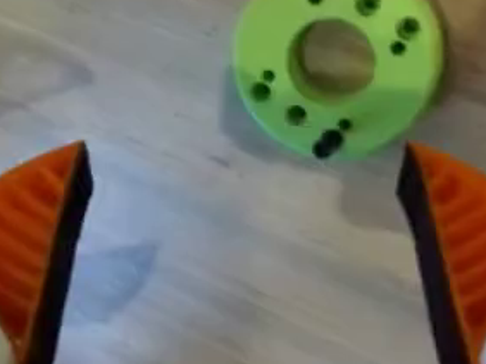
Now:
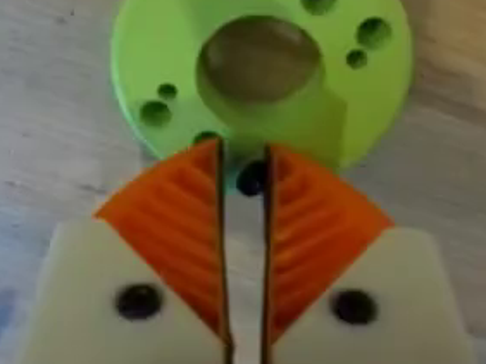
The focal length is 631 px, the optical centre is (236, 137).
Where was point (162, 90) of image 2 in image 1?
[265, 75]
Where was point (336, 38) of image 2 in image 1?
[382, 33]
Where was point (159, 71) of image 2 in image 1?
[263, 61]
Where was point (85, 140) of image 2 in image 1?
[219, 121]
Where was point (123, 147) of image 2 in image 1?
[244, 128]
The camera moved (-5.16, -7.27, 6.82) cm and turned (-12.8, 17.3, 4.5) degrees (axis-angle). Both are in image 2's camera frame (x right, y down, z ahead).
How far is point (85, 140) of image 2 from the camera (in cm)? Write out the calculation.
Same point in image 1: (219, 121)
Lens distortion: small
With the camera's turn undone = (219, 121) rotated by (12.8, -17.3, -4.5) degrees = (9, -20)
Shift in y = -20 - 140 = -160 px
Pixels from centre = -20 - 137 = -157 px
Depth = (focal length × move down - pixels from centre × move ahead) / shift = (631 × (-7.27) - (-157) × 6.82) / (-160) = (-4587.37 - (-1070.74)) / (-160) = -3516.63 / (-160) = 22.0 cm
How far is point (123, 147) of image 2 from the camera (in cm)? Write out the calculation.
Same point in image 1: (244, 128)
Lens distortion: small
With the camera's turn undone = (244, 128) rotated by (12.8, -17.3, -4.5) degrees = (38, -13)
Shift in y = -13 - 147 = -160 px
Pixels from centre = -13 - 137 = -150 px
Depth = (focal length × move down - pixels from centre × move ahead) / shift = (631 × (-7.27) - (-150) × 6.82) / (-160) = (-4587.37 - (-1023)) / (-160) = -3564.37 / (-160) = 22.3 cm
